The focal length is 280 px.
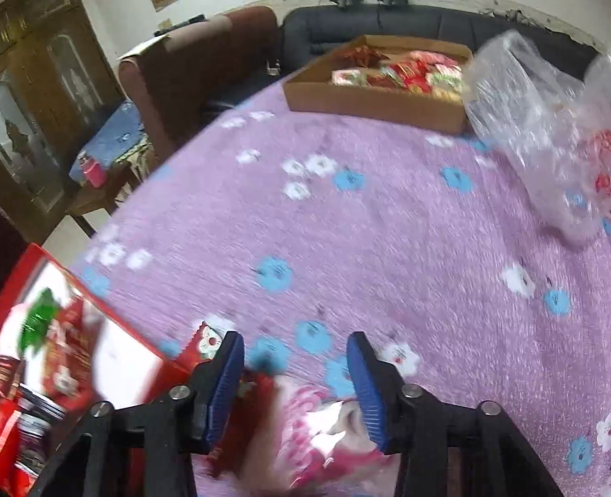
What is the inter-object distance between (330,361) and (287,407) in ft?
0.105

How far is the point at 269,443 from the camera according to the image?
8.7 cm

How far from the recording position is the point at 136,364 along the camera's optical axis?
0.120 m

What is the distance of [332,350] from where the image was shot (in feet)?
0.402

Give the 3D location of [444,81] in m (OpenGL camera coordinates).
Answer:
(0.177, 0.214, -0.277)

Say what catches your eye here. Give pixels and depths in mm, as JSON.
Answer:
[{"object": "pink packet", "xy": [322, 426], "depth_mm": 85}, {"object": "purple desk", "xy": [376, 227], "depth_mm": 164}]

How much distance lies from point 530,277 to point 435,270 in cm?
6.2

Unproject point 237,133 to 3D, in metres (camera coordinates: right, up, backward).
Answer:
(-0.070, 0.122, -0.270)

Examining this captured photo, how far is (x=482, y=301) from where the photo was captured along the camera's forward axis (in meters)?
0.121

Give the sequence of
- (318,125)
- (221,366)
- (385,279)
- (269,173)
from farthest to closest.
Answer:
1. (318,125)
2. (269,173)
3. (385,279)
4. (221,366)

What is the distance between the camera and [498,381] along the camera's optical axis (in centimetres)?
9.5

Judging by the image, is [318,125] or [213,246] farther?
[318,125]

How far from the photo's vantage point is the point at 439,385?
10.2 cm

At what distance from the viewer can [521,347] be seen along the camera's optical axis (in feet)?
0.329

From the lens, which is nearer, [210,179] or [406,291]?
[406,291]

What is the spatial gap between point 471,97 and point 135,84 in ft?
3.925

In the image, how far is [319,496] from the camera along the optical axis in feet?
0.248

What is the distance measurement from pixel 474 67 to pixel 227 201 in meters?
0.231
